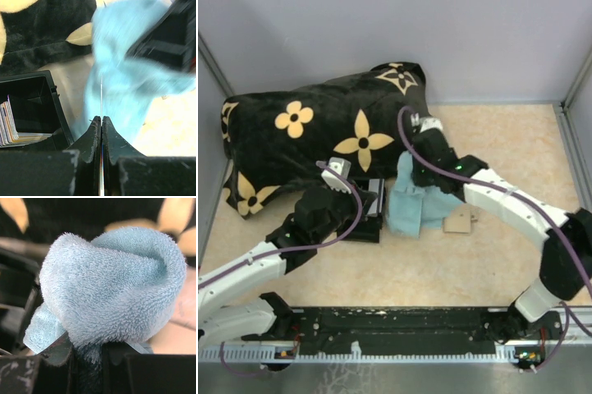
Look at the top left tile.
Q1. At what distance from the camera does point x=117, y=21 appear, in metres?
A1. Point x=117, y=21 sits about 0.213 m away.

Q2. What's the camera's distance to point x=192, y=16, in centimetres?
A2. Close to 15.7 cm.

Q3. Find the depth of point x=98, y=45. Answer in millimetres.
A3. Roughly 224 mm from the viewpoint.

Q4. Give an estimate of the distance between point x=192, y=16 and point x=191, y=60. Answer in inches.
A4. My estimate is 1.6 in.

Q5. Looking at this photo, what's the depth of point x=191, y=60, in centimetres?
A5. Looks like 16.8 cm.

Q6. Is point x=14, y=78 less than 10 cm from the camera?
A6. no

